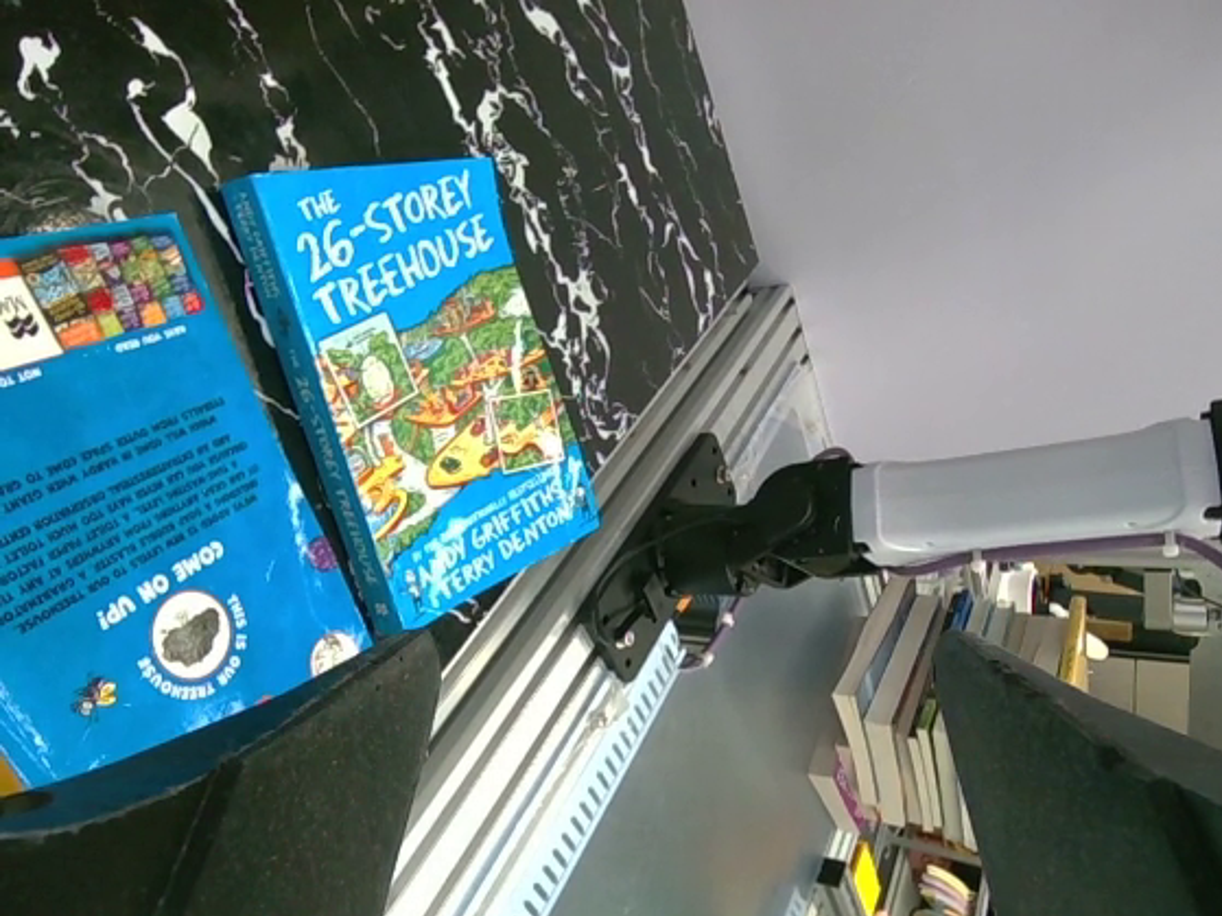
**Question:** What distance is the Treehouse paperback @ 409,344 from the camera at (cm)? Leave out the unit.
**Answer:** 38.2

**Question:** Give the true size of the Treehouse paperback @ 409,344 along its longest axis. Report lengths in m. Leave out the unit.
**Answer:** 0.195

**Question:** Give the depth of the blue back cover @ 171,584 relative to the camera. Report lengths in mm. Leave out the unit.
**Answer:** 277

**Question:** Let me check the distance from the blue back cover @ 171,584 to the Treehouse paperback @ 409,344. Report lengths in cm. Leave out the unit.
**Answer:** 15.3

